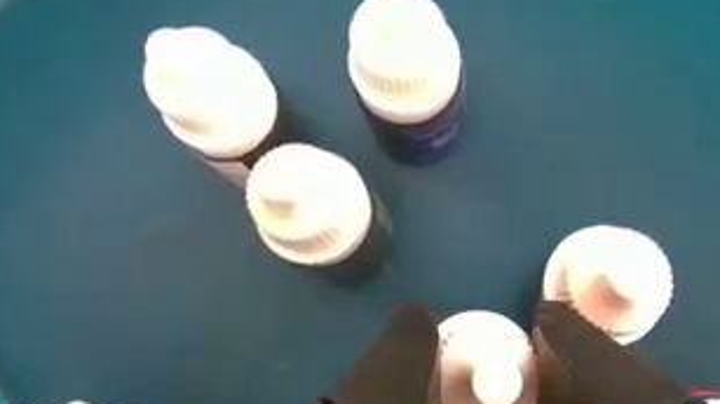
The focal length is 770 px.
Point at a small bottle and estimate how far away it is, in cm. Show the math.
Pixel: (399, 38)
Endpoints: (350, 75), (460, 75)
Span in pixels = 460 − 350 = 110 px
Real span ≈ 1.7 cm
Depth = focal length × real span / span in pixels = 770 × 1.7 / 110 = 11.9 cm
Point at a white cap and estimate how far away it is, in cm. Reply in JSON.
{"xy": [488, 391], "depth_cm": 10.2}
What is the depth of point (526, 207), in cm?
14.9
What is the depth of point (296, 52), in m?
0.159
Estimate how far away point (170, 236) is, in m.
0.153
